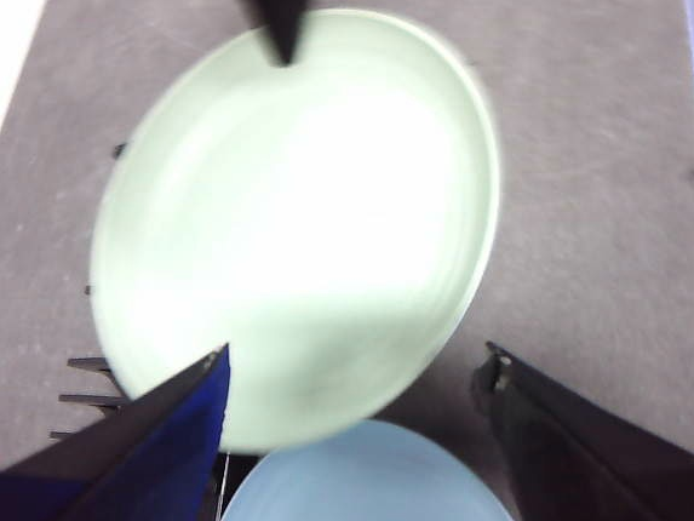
Input: How far is the point at (246,106) to the blue plate @ (366,487)?
Output: 22.1cm
Input: Distance of the green plate @ (300,219) from the lens?
Output: 27.4cm
Input: Quick one: depth of the point at (246,106)?
Output: 29.0cm
Input: Please tell me the depth of the blue plate @ (366,487) as seen from the camera.
Output: 31.5cm
Input: Need the farther of the point at (35,130) and the point at (354,406) from the camera.
Output: the point at (35,130)
Input: Work out how far the point at (201,263) is from the camera's viewpoint.
Output: 27.9cm
